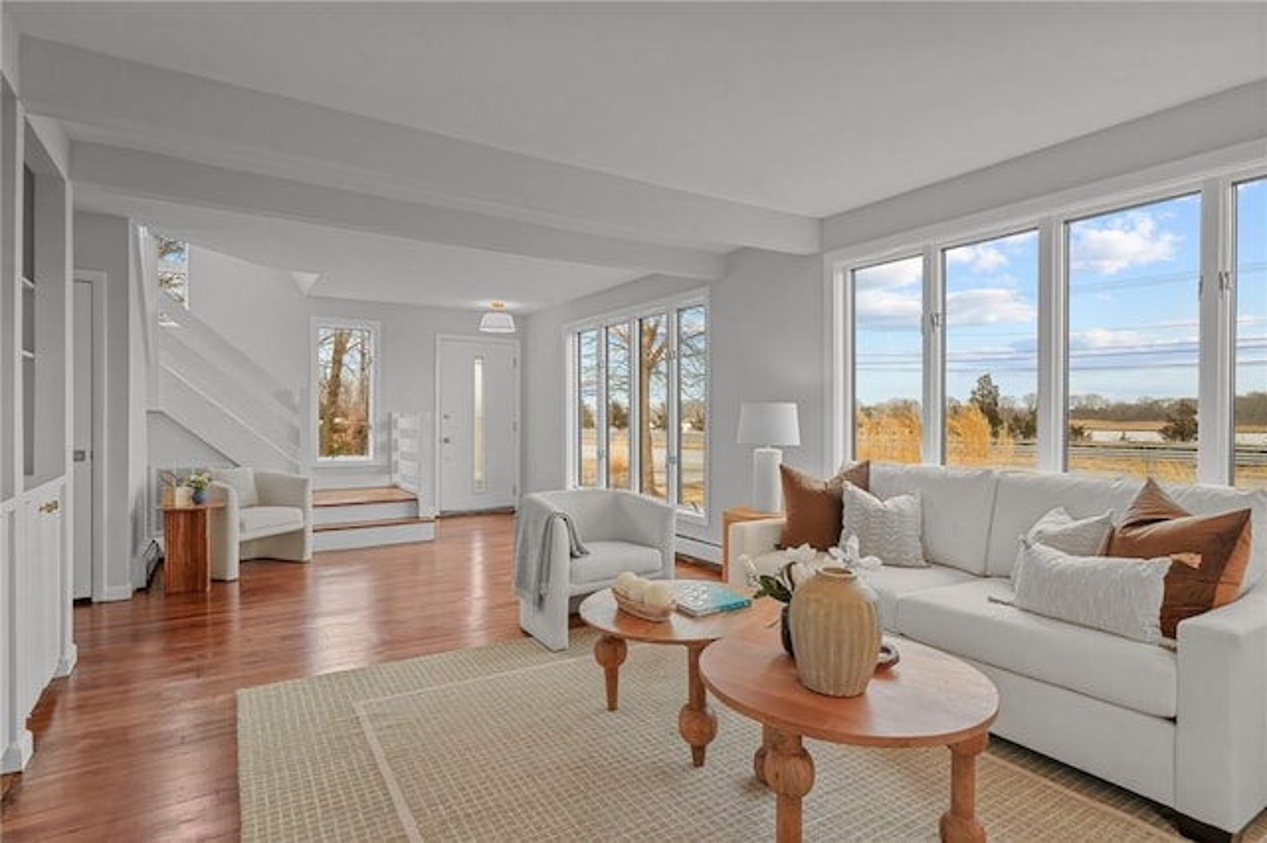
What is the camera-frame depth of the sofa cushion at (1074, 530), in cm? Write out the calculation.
Edges: (1029, 530), (1111, 535)
Actual size across the view ≈ 31.6 cm
Size in pixels = √((1111 - 1029)² + (535 - 530)²) = 82 px
Focal length ≈ 700 px
Distance = focal length · actual size / size in pixels = 700 · 31.6 / 82 = 269.8 cm
